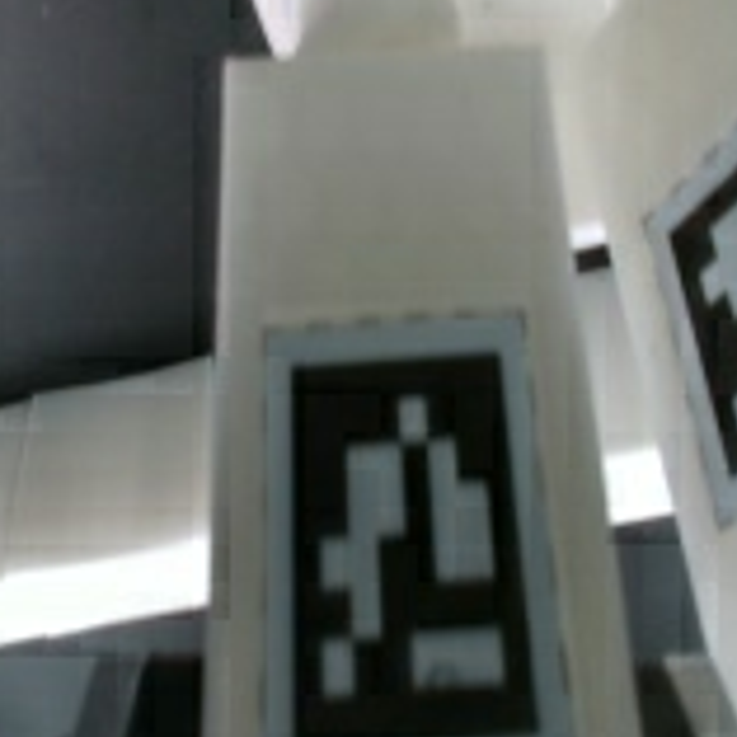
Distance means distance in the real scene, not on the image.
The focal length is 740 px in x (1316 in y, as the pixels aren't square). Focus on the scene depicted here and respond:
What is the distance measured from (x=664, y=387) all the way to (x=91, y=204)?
5.01 inches

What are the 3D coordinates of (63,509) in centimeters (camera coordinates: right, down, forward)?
(-7.9, 2.1, 19.2)

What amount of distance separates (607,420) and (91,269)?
127 mm

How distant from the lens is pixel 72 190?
16.9cm

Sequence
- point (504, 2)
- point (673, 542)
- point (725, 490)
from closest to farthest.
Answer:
point (725, 490) → point (504, 2) → point (673, 542)

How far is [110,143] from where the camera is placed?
6.40 inches

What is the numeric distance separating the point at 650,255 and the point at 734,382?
0.054ft

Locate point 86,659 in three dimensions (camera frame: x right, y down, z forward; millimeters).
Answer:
(-110, 64, 292)

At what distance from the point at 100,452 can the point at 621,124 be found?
141mm

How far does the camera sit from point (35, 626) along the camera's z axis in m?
0.20

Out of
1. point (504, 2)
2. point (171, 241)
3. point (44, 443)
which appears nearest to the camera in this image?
point (504, 2)

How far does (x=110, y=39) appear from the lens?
0.488ft

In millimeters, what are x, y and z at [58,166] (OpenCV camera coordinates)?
(-70, -26, 165)

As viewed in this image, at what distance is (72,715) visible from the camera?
1.039 ft

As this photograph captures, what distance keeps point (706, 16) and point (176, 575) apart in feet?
0.47

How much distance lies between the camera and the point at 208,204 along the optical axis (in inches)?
6.85

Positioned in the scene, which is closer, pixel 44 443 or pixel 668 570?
pixel 44 443

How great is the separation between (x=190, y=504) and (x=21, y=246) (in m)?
0.05

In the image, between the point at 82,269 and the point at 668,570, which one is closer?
the point at 82,269

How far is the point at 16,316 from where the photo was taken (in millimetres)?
189

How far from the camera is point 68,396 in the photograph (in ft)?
0.67

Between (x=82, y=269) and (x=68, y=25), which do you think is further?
(x=82, y=269)

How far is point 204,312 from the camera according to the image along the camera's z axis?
193 mm
